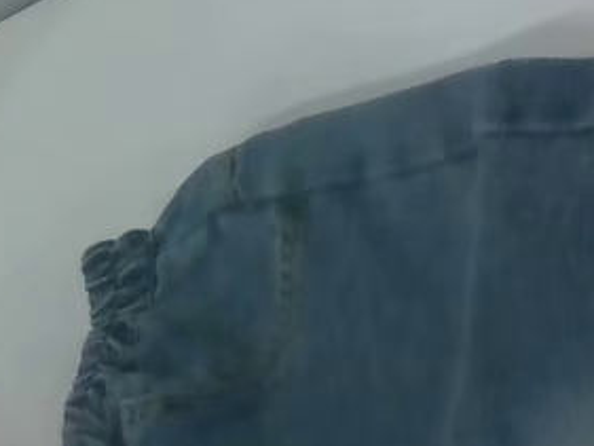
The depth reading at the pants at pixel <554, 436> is 31.3 cm.
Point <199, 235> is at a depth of 45.4 cm.
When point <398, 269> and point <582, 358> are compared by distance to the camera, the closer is point <582, 358>.
